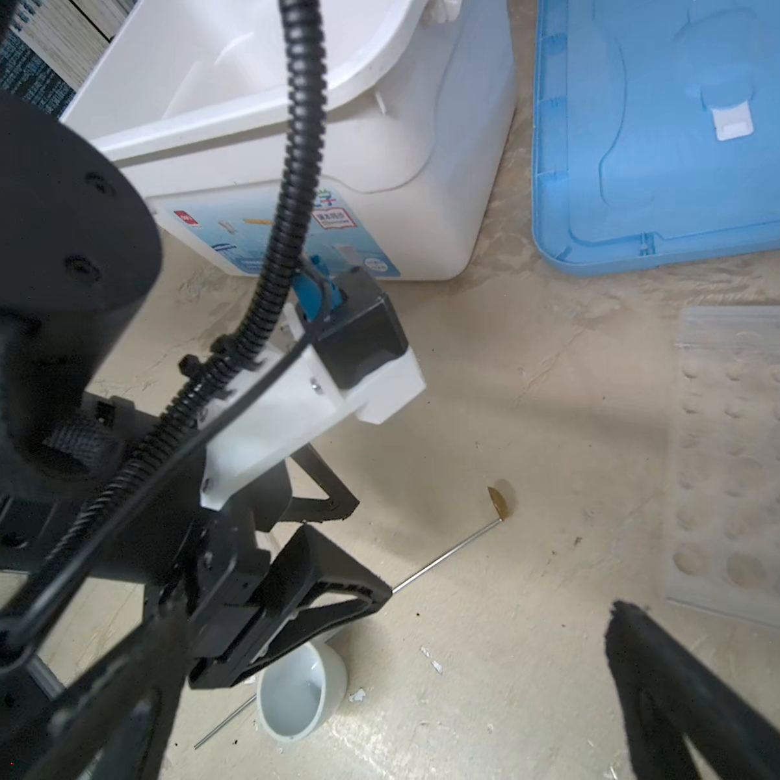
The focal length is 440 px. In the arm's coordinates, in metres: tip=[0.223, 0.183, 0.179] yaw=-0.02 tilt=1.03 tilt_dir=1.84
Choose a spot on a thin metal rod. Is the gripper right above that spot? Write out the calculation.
Thin metal rod: at (498, 521)
Going straight down, the gripper lands at: (534, 637)
Gap right in the image ≈ -0.011 m
Gap up in the image ≈ 0.056 m
Image right, in the arm's axes = (cos(yaw), sin(yaw)) = (cos(-0.02), sin(-0.02)) = (1.000, -0.020)
Image up, in the arm's axes = (-sin(yaw), cos(yaw)) = (0.020, 1.000)
Move = gap right × image right + gap up × image up = -0.011 × (1.000, -0.020) + 0.056 × (0.020, 1.000) = (-0.010, 0.056) m
Goal = tip + move = (0.223, 0.183) + (-0.010, 0.056) = (0.213, 0.239) m
Distance to move = √((-0.010)² + 0.056²) = 0.057 m
Lined up (within 0.02 m)? 0.057 ≥ 0.02, so no
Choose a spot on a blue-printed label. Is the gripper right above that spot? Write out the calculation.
Blue-printed label: at (225, 218)
Going straight down, the gripper lands at: (534, 637)
Gap right in the image ≈ -0.172 m
Gap up in the image ≈ 0.265 m
Image right, in the arm's axes = (cos(yaw), sin(yaw)) = (cos(-0.02), sin(-0.02)) = (1.000, -0.020)
Image up, in the arm's axes = (-sin(yaw), cos(yaw)) = (0.020, 1.000)
Move = gap right × image right + gap up × image up = -0.172 × (1.000, -0.020) + 0.265 × (0.020, 1.000) = (-0.167, 0.268) m
Goal = tip + move = (0.223, 0.183) + (-0.167, 0.268) = (0.056, 0.451) m
Distance to move = √((-0.167)² + 0.268²) = 0.316 m
Lined up (within 0.02 m)? 0.316 ≥ 0.02, so no
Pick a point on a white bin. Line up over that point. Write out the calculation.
White bin: at (446, 74)
Going straight down, the gripper lands at: (534, 637)
Gap right in the image ≈ 0.013 m (as if seen from straight overhead; perspective puts the point's pixel left of the landing spot)
Gap up in the image ≈ 0.264 m
Image right, in the arm's axes = (cos(yaw), sin(yaw)) = (cos(-0.02), sin(-0.02)) = (1.000, -0.020)
Image up, in the arm's axes = (-sin(yaw), cos(yaw)) = (0.020, 1.000)
Move = gap right × image right + gap up × image up = 0.013 × (1.000, -0.020) + 0.264 × (0.020, 1.000) = (0.018, 0.264) m
Goal = tip + move = (0.223, 0.183) + (0.018, 0.264) = (0.241, 0.447) m
Distance to move = √(0.018² + 0.264²) = 0.265 m
Lined up before moving (within 0.02 m)? 0.265 ≥ 0.02, so no
